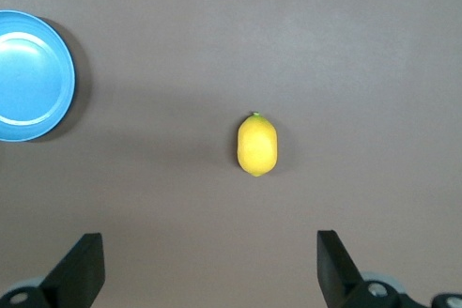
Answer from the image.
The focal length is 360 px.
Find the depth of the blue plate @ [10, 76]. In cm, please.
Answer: That's 55.4 centimetres.
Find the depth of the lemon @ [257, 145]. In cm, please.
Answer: That's 51.1 centimetres.
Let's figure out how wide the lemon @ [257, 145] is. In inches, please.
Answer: 2.3 inches, roughly.
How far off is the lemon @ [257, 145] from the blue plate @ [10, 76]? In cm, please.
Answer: Looks like 39.2 centimetres.
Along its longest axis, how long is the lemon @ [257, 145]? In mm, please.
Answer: 93 millimetres or so.
